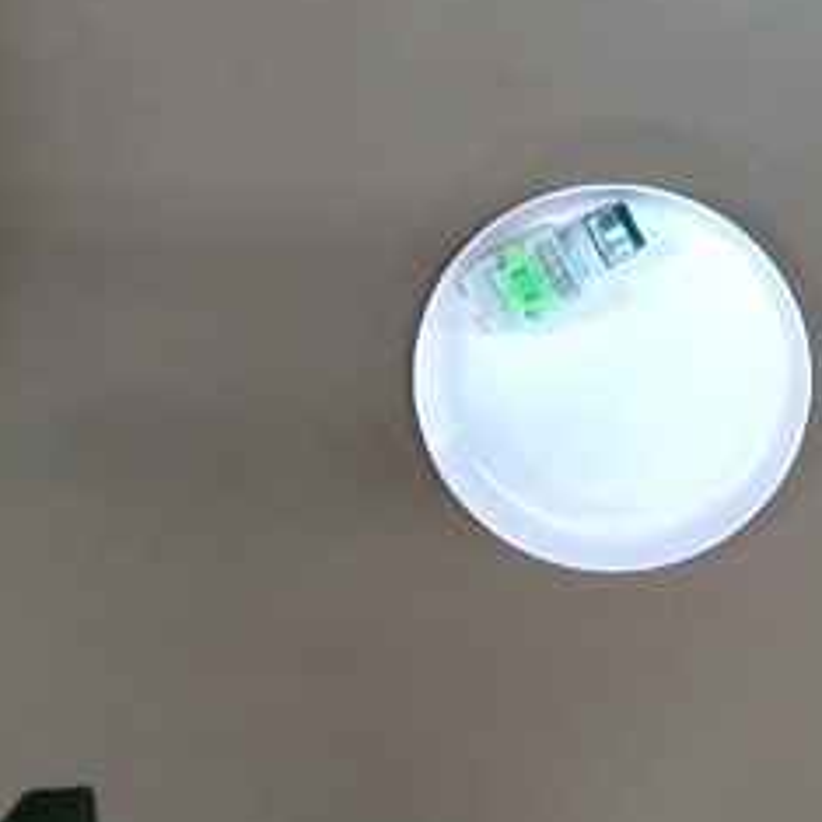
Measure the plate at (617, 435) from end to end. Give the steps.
Physical span ≈ 18.4 cm
Edge pixels: (414, 379), (809, 379)
Apparent span = 809 − 414 = 395 px
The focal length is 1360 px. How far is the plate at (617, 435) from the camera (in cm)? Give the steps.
Depth = focal length × physical span / apparent span = 1360 × 18.4 / 395 = 63.4 cm
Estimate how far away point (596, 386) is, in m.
0.646
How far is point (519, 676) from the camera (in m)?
0.678
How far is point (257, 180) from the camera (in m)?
0.638
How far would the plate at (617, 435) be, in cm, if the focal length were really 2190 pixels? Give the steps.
Depth = focal length × physical span / apparent span = 2190 × 18.4 / 395 = 102.0 cm
